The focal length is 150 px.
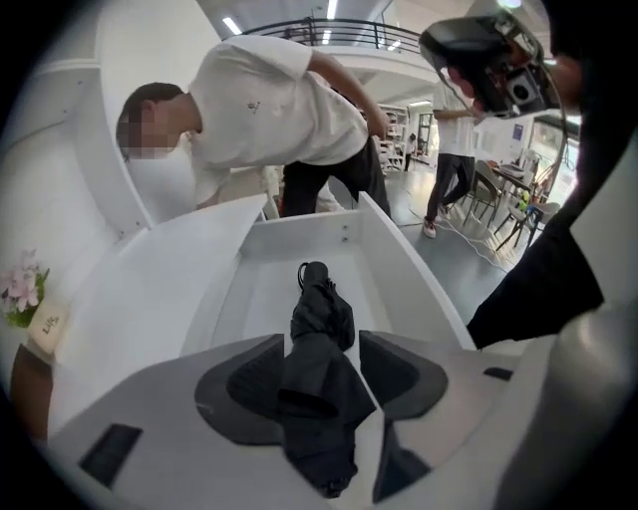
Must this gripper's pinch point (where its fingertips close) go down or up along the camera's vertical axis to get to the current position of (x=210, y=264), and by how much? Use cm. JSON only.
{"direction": "up", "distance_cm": 4.2}

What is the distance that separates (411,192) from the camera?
88.04 inches

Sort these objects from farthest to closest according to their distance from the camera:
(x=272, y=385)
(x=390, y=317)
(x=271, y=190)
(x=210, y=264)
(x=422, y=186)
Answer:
1. (x=422, y=186)
2. (x=271, y=190)
3. (x=390, y=317)
4. (x=210, y=264)
5. (x=272, y=385)

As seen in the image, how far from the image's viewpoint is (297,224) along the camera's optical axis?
1.029ft

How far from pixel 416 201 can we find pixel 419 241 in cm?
98.1

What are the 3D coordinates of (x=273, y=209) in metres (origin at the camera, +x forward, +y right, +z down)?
(0.957, -0.320, -0.311)

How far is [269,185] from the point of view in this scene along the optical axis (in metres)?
0.87

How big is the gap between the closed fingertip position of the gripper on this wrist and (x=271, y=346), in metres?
0.05

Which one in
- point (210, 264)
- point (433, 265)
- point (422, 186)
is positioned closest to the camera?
point (210, 264)

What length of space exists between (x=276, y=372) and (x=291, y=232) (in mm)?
280

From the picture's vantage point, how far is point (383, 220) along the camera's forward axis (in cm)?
22.0

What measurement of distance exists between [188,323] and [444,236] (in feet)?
6.80

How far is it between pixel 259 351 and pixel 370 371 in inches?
2.59

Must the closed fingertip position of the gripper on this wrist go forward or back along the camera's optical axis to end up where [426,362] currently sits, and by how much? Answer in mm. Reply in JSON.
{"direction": "back", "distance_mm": 62}

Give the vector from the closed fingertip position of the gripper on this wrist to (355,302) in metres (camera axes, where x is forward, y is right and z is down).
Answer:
(0.135, 0.050, 0.026)

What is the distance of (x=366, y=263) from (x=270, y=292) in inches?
7.87

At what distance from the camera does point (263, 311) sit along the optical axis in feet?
0.83

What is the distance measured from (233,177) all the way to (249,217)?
77.9cm

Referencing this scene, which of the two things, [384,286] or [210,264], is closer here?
[210,264]

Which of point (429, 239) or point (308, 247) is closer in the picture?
point (308, 247)

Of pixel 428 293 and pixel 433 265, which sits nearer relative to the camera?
pixel 428 293

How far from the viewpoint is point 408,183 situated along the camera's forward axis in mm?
2526

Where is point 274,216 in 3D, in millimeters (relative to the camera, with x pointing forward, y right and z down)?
(992, -322, -271)

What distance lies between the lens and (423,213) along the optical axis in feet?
5.88

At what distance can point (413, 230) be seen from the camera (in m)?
1.57

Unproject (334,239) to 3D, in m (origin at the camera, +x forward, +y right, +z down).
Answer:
(0.338, 0.030, -0.037)

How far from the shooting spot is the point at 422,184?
2471mm
